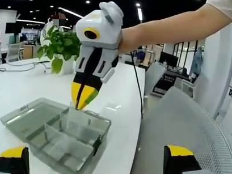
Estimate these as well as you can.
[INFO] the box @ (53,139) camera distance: 203 mm
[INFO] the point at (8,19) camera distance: 2790 mm
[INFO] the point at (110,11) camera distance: 166 mm
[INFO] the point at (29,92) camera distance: 384 mm
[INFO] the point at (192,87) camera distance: 2176 mm
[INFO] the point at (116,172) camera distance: 187 mm
